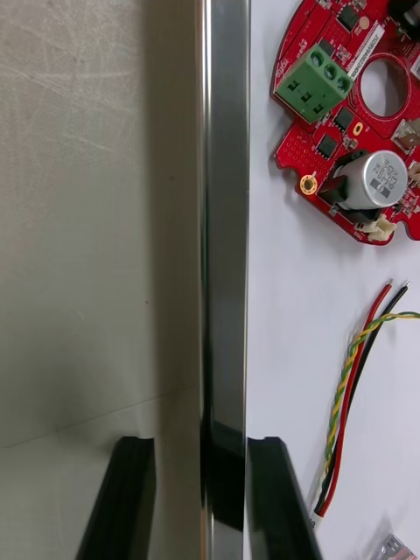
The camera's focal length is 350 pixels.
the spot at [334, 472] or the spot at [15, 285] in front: the spot at [15, 285]
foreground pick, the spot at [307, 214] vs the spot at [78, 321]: the spot at [78, 321]
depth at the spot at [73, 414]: 9.9 cm
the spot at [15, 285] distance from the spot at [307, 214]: 9.4 cm
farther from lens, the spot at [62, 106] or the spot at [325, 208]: the spot at [325, 208]
